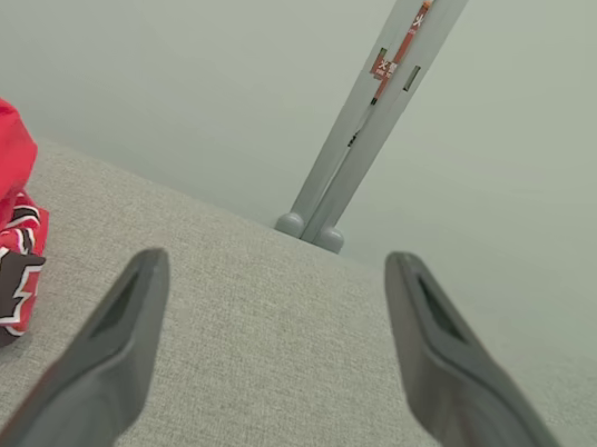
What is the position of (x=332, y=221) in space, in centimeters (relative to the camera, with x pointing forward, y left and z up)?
(81.5, -5.0, 0.2)

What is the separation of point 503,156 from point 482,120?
63 millimetres

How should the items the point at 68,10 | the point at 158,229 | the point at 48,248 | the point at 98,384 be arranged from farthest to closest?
the point at 68,10 → the point at 158,229 → the point at 48,248 → the point at 98,384

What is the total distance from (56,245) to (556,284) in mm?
788

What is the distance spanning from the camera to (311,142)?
74.7 centimetres

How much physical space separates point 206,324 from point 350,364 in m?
0.10

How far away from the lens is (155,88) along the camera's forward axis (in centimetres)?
70.1

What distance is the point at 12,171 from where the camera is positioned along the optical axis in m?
0.23

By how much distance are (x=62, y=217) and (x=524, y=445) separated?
331 mm

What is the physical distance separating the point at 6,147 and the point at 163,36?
481 mm

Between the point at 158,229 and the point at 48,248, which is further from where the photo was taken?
the point at 158,229

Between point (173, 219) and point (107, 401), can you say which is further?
point (173, 219)

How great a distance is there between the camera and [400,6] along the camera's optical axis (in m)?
0.67

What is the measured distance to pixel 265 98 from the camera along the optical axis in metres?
0.71

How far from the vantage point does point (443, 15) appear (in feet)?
2.22

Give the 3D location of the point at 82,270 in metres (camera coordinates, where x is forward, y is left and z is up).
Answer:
(0.309, 0.126, -0.028)

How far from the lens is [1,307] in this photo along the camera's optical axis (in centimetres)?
22.1

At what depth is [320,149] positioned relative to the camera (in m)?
0.75

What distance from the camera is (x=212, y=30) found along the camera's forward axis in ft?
2.20

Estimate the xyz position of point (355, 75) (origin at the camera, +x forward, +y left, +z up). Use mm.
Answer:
(707, -72, 189)

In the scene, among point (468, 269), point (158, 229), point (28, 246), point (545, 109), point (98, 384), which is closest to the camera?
point (98, 384)

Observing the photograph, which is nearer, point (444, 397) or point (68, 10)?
point (444, 397)

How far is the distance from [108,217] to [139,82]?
38.1 centimetres
